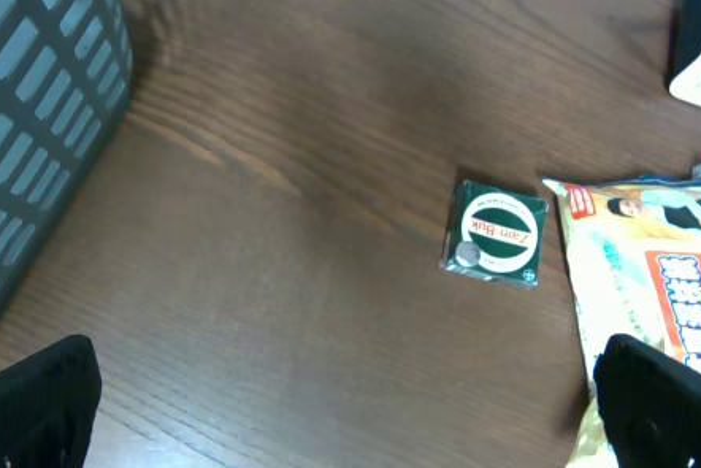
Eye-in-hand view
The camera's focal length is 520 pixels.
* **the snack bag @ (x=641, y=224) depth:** 34 centimetres
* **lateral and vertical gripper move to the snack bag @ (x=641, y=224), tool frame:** right by 20 centimetres, then down by 10 centimetres
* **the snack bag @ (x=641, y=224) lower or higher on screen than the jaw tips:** higher
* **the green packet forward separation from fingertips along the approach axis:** 24 centimetres
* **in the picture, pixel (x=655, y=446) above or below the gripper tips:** below
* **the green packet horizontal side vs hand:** right
